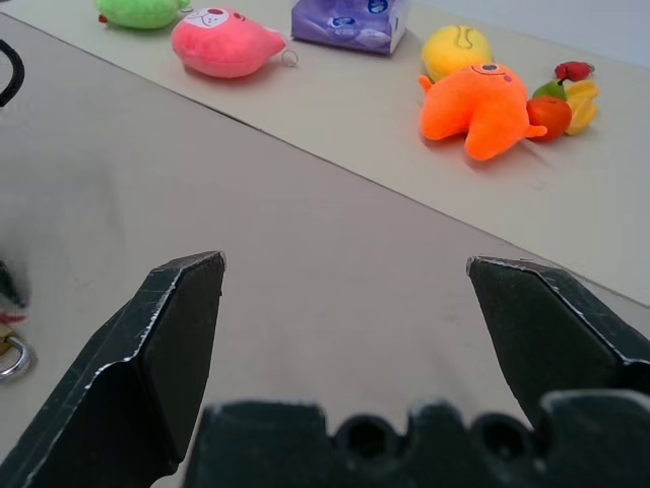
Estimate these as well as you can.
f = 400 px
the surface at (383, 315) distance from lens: 0.225 meters.
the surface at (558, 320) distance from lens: 0.069 meters.
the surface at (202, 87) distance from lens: 0.383 meters.
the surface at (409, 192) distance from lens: 0.299 meters.
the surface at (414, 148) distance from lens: 0.337 meters.
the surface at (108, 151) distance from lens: 0.307 meters.
